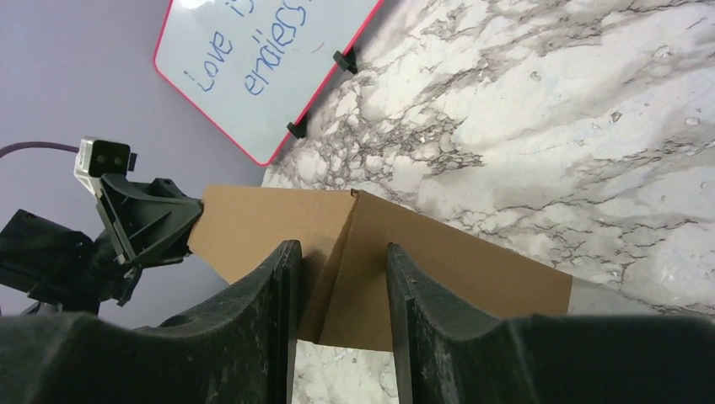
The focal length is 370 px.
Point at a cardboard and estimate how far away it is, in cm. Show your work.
Location: (343, 223)
Edges: (371, 349), (386, 201)
Apparent span = √((386 - 371)² + (349 - 201)²) = 149 px
True span ≈ 6.0 cm
Distance from the camera = focal length · true span / apparent span = 370 · 6.0 / 149 = 14.9 cm
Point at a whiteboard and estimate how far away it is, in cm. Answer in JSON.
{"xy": [246, 50], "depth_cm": 59.2}
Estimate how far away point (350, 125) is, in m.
0.49
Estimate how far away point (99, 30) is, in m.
0.64
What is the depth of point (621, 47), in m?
0.23
